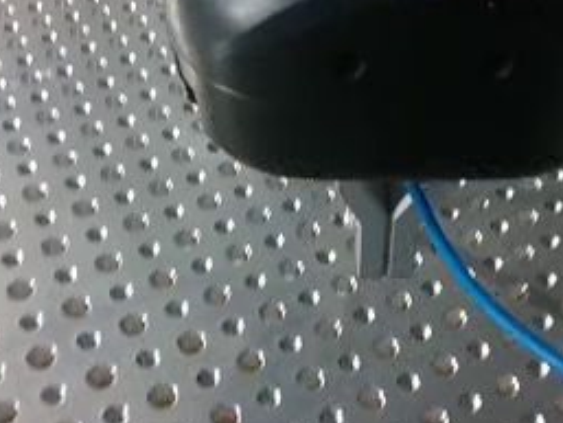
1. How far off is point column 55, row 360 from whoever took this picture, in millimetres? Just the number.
210
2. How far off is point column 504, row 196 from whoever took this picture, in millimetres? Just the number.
269
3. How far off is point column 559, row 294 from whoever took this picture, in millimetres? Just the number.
235
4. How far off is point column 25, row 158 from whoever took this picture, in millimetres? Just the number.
269
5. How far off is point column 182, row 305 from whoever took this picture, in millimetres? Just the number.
225
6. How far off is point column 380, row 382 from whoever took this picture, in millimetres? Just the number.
208
